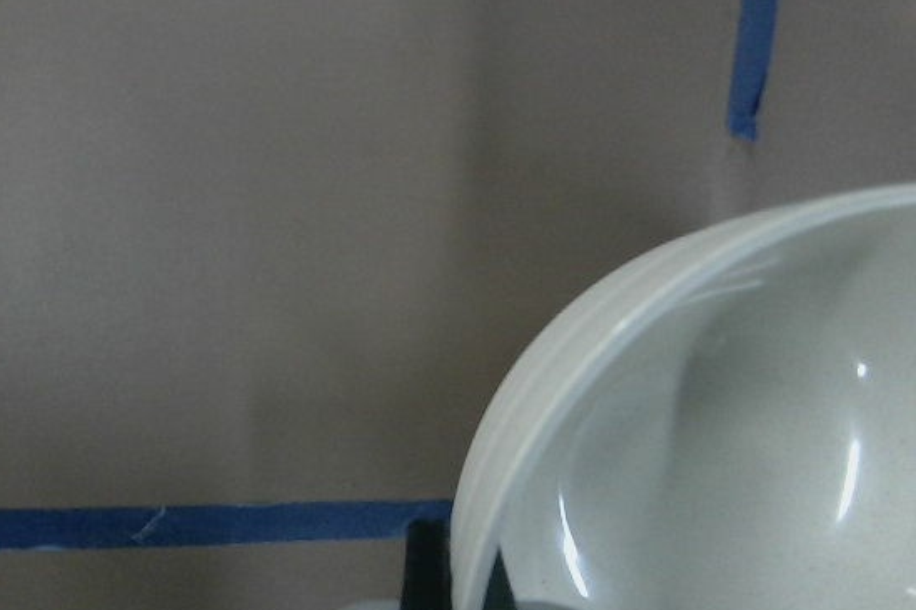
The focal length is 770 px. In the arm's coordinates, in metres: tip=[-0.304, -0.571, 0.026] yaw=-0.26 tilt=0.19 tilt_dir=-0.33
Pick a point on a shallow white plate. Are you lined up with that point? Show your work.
Shallow white plate: pixel (691, 459)
Spot straight below the gripper: (413, 508)
Error right in the image ≈ 0.073 m
Error up in the image ≈ 0.007 m
Image right, in the arm's axes = (cos(yaw), sin(yaw)) = (cos(-0.26), sin(-0.26)) = (0.966, -0.257)
Image up, in the arm's axes = (-sin(yaw), cos(yaw)) = (0.257, 0.966)
Move = error right * image right + error up * image up = 0.073 * (0.966, -0.257) + 0.007 * (0.257, 0.966) = (0.072, -0.012) m
New position = tip + move = (-0.304, -0.571) + (0.072, -0.012) = (-0.232, -0.583) m
Length of the move = sqrt(0.072^2 + (-0.012)^2) = 0.073 m
Lined up (within 0.02 m)? 0.073 >= 0.02, so no
